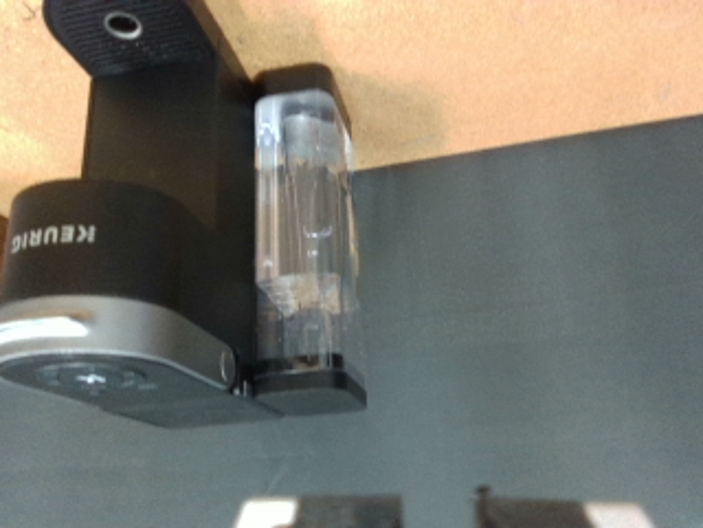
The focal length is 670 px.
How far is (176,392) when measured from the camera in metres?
0.49

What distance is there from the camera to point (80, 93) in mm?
660

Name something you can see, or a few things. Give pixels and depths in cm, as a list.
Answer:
- machine [132, 221]: 42.3 cm

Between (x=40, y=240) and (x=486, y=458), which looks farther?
(x=486, y=458)

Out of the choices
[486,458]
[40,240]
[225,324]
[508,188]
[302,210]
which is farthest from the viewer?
[508,188]

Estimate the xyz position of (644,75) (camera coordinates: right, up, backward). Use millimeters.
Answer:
(283, 188, -681)

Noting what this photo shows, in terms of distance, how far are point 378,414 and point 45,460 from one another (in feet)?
1.28

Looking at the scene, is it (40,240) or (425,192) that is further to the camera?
(425,192)

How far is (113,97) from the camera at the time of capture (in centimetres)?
58.0

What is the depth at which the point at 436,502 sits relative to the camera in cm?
66.9

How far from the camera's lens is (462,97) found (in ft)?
2.29

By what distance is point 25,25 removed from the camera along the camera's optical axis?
0.57m

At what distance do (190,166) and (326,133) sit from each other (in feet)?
0.49

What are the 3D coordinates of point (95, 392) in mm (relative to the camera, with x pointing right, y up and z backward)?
(-188, -91, -477)

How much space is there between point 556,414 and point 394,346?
0.18 metres

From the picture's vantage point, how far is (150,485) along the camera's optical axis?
74.0 cm

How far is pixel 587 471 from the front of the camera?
65.4 centimetres

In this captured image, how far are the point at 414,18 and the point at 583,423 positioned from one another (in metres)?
0.42
